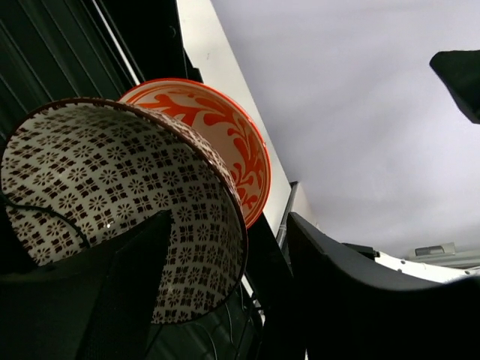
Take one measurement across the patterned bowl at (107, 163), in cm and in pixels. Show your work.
Real size ≈ 10.5 cm
Edge pixels: (37, 110), (239, 282)
Apparent size = √((239 − 37)² + (282 − 110)²) = 265 px
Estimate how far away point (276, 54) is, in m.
0.599
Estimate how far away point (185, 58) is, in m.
0.216
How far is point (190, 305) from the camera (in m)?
0.148
